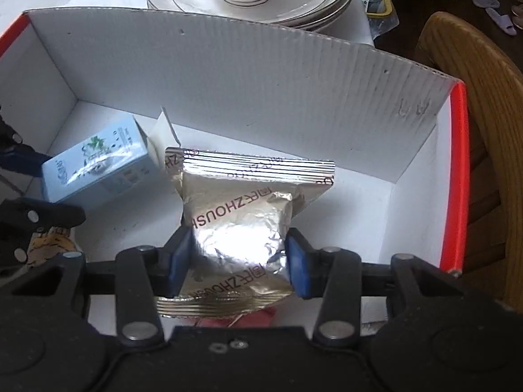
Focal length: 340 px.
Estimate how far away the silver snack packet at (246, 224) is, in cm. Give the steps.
Real size ≈ 7.3 cm
Opposite edges: (241, 313), (250, 156)
Apparent size = √((250 - 241)² + (313 - 156)²) = 157 px
Distance = focal length · real size / apparent size = 340 · 7.3 / 157 = 15.8 cm
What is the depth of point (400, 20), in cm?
138.5
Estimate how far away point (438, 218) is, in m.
0.115
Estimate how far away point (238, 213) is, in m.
0.141
